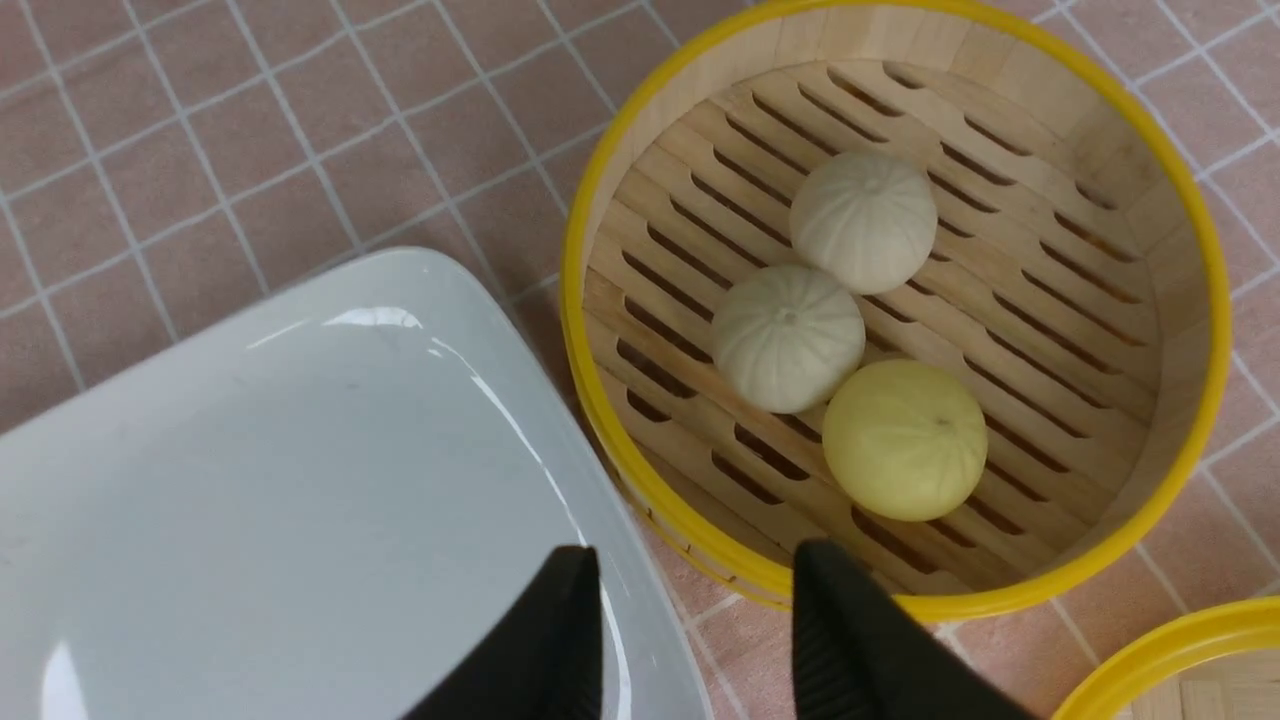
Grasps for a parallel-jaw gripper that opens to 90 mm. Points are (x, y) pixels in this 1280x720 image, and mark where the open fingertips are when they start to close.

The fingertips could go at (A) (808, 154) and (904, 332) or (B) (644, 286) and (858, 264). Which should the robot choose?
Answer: A

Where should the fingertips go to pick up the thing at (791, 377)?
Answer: [[683, 368], [901, 341]]

